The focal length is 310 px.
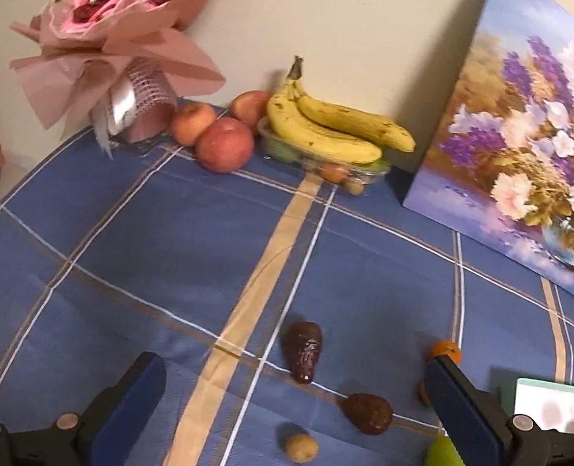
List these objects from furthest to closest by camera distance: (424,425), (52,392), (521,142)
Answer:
(521,142), (424,425), (52,392)

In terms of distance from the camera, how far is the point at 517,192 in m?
0.36

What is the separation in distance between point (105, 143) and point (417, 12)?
460 mm

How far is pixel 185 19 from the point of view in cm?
30.9

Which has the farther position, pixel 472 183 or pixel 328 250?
pixel 472 183

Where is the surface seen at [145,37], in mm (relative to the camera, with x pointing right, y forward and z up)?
(-153, 268, 217)

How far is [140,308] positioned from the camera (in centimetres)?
27.1

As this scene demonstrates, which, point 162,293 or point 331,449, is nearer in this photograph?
point 331,449

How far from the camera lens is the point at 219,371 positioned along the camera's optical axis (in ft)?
0.81

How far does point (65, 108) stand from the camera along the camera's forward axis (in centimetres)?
29.2

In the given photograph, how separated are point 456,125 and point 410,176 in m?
0.15

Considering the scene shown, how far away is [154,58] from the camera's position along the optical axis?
28.1 centimetres

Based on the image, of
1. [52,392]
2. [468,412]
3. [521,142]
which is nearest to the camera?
[468,412]

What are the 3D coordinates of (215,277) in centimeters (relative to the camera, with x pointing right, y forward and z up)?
(-7.2, 30.7, -4.4)

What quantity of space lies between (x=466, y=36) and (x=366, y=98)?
18.8 cm

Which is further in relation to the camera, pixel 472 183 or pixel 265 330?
pixel 472 183

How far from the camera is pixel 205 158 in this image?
15.47 inches

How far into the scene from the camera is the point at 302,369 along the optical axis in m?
0.25

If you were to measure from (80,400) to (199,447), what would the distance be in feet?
0.38

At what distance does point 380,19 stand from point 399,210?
0.928 feet

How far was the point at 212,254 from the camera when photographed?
0.33m

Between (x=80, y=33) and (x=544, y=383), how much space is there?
0.65m

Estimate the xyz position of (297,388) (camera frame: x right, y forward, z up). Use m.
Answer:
(0.009, 0.248, -0.135)
